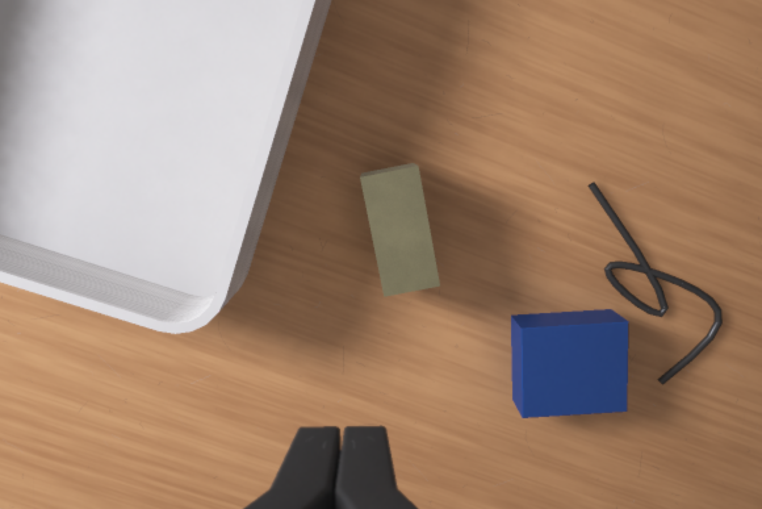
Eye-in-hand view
What's nearer the fingertips, the block near 400,229 or the bin near 112,88?
=> Should be the block.
How much more must the gripper move forward for its fingers to be level with the surface at 225,186 in millimetres? Roughly is fine.
=> 331 millimeters more.
Which way is the box near 569,363 from the fingertips, left or right, and how far in millimetres? Roughly is fine.
=> It comes to 143 millimeters right.
What is the vertical displacement of the surface at 225,186 from the gripper axis in the tool frame in millimetres? Roughly is fine.
=> A correction of 28 millimeters up.
